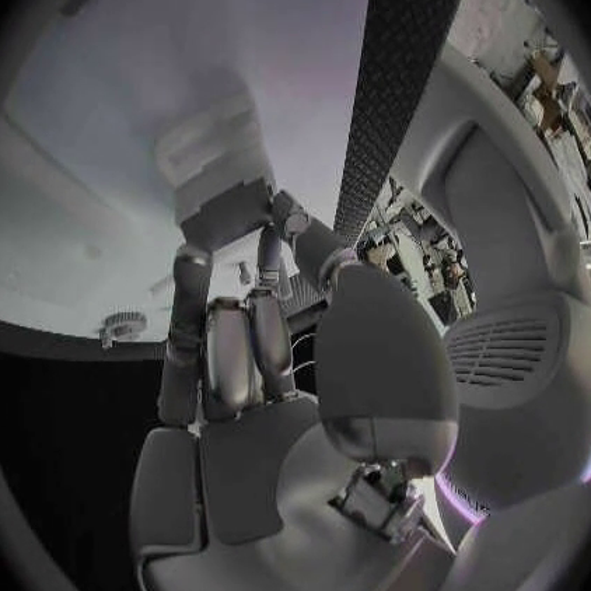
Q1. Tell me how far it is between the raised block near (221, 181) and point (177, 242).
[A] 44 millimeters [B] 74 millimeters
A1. B

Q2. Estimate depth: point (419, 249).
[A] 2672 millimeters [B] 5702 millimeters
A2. A

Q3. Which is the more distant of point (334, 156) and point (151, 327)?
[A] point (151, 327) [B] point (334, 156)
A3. A

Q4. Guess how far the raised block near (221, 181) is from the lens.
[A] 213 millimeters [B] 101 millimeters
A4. B

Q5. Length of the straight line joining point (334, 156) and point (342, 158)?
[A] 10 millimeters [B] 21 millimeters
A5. A

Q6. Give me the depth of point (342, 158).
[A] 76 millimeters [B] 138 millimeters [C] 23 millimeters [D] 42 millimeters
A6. B

